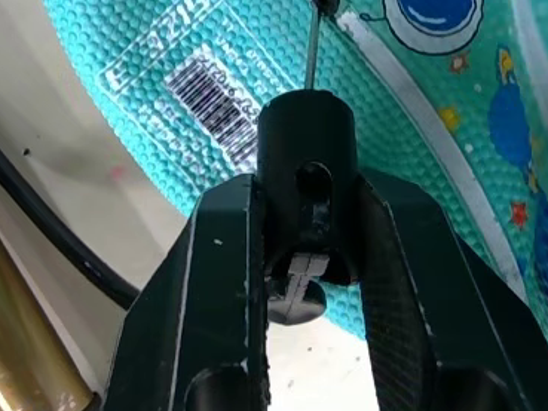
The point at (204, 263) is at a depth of 71 mm.
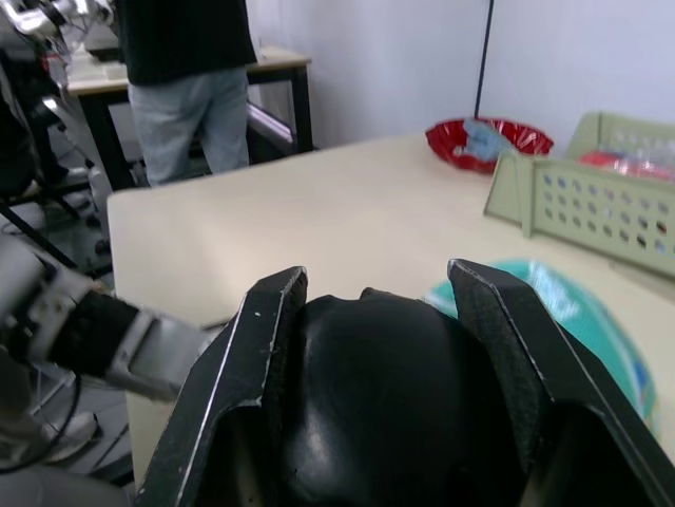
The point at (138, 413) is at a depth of 372 mm.
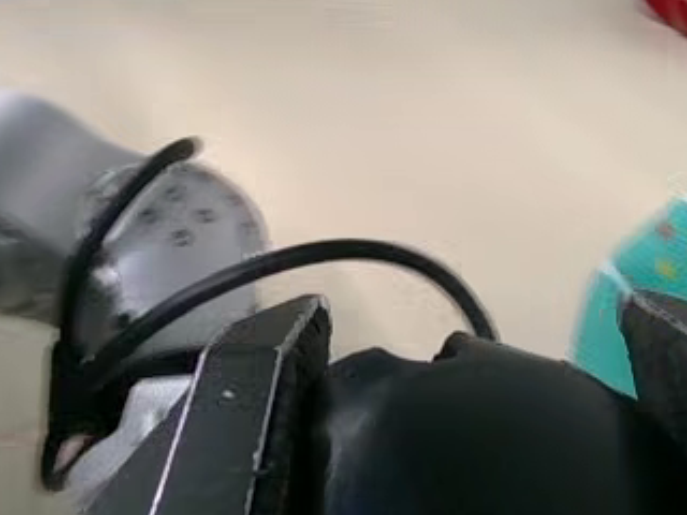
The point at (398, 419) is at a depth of 75 mm.
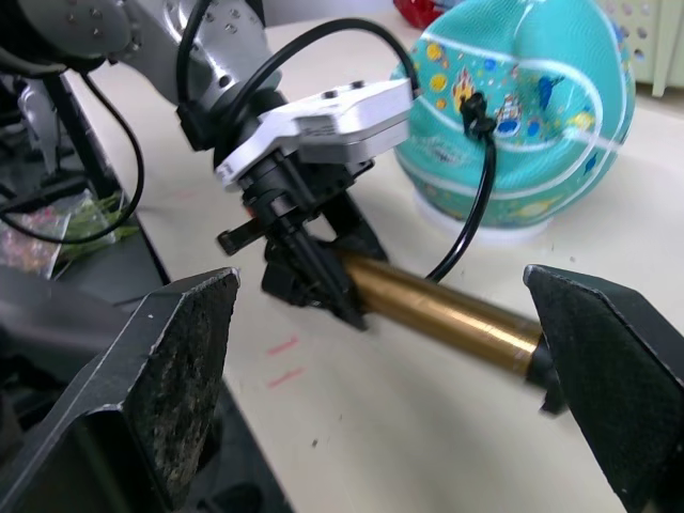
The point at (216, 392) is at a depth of 85 mm.
